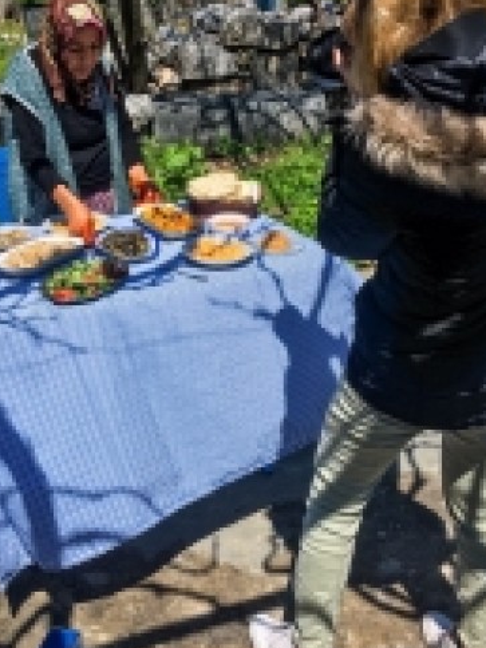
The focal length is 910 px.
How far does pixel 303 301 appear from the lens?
2.70 m

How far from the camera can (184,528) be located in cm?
306

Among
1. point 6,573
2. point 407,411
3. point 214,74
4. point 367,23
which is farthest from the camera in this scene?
point 214,74

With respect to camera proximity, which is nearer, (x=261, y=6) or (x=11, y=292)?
(x=11, y=292)

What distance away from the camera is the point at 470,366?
1.86 m

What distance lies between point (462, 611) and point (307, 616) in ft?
1.33

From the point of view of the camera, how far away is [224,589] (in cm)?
280

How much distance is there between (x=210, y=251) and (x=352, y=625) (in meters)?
1.16

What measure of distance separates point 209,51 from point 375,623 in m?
6.66

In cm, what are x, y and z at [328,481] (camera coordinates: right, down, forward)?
(20, 36, 212)

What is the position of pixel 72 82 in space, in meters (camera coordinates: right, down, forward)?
(-0.60, -0.86, 3.21)

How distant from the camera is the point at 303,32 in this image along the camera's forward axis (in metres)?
9.74

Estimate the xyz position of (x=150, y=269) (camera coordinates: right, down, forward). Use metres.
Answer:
(-0.27, -0.16, 2.64)

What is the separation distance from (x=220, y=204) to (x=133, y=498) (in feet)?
3.32

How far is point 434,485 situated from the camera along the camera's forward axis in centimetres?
322

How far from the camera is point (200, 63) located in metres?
8.28

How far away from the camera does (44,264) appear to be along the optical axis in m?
2.61

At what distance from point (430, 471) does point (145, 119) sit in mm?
4339

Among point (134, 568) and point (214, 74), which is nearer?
point (134, 568)

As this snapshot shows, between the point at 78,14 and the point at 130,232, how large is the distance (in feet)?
2.63

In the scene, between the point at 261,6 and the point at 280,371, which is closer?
the point at 280,371

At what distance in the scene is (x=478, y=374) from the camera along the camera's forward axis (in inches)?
73.7

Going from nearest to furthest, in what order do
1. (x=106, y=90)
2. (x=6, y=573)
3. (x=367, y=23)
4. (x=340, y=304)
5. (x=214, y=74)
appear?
(x=367, y=23)
(x=6, y=573)
(x=340, y=304)
(x=106, y=90)
(x=214, y=74)
